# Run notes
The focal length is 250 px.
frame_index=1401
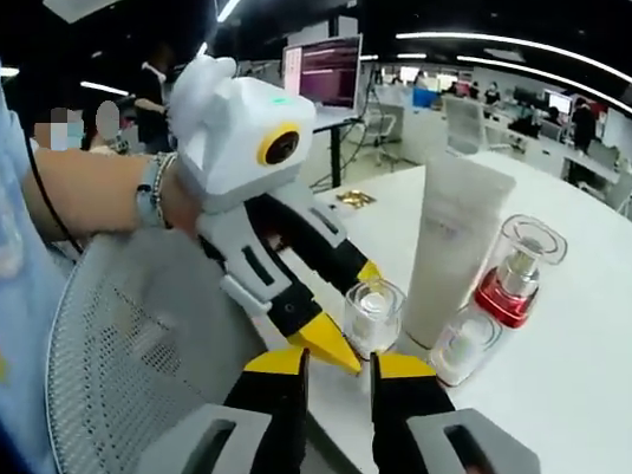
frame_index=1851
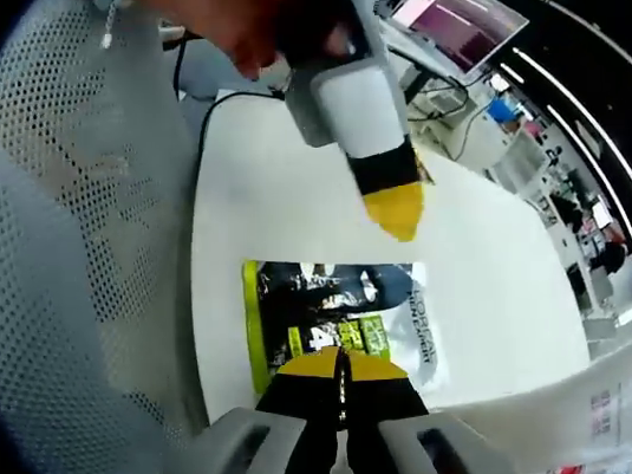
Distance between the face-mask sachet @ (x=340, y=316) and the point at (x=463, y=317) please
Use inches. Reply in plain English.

Around 6.0 in.

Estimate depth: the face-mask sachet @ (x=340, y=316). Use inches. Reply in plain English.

Estimated at 6.5 in.

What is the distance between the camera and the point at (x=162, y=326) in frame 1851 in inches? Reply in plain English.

I'd estimate 4.7 in.

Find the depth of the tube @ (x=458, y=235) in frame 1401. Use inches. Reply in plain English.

It's 5.1 in away.

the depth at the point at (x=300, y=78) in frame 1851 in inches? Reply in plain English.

It's roughly 3.2 in from the lens.

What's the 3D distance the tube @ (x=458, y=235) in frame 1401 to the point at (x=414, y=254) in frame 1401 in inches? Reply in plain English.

Around 8.6 in, point to point.

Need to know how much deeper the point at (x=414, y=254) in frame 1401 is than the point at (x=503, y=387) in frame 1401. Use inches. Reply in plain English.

7.2 in farther.

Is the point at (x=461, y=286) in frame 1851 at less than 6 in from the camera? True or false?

False.

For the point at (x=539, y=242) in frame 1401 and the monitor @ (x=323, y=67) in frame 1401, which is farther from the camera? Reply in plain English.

Farther: the monitor @ (x=323, y=67) in frame 1401

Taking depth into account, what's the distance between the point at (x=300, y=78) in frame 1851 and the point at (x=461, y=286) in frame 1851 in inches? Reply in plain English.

Straight line: 10.4 in.

